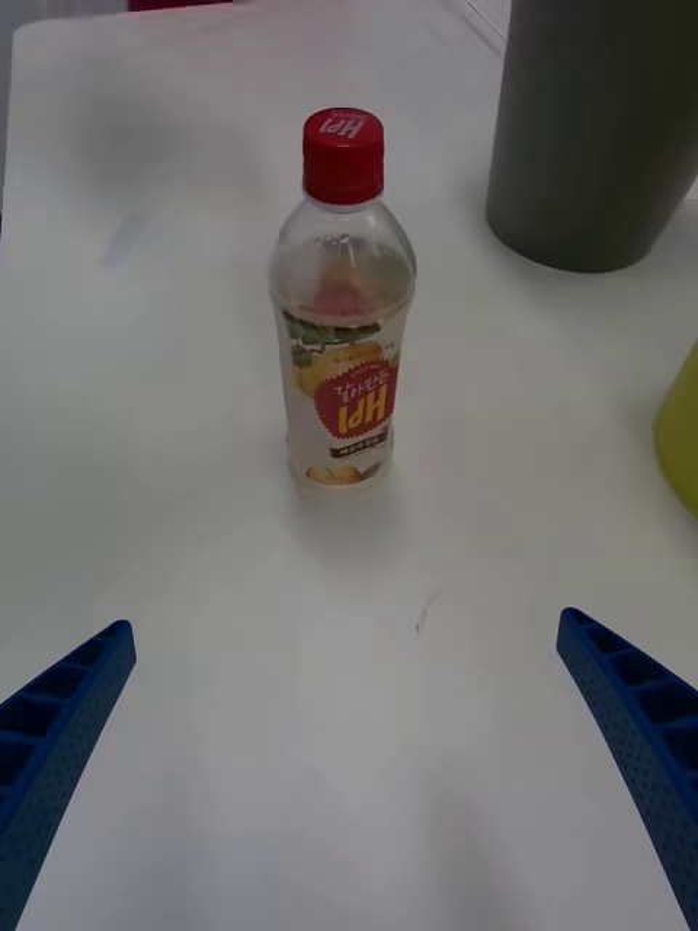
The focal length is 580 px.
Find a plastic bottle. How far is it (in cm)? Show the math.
Location: (343, 304)
Opposite edges: (269, 288), (409, 308)
Size in pixels = sqrt((409 - 269)^2 + (308 - 288)^2) = 141 px
True size ≈ 6.1 cm
Distance from the camera = focal length * true size / size in pixels = 580 * 6.1 / 141 = 25.1 cm
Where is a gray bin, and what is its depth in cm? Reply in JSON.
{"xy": [602, 130], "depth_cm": 38.7}
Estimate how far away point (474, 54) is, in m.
0.716
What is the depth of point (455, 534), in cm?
34.6
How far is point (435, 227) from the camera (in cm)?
51.8
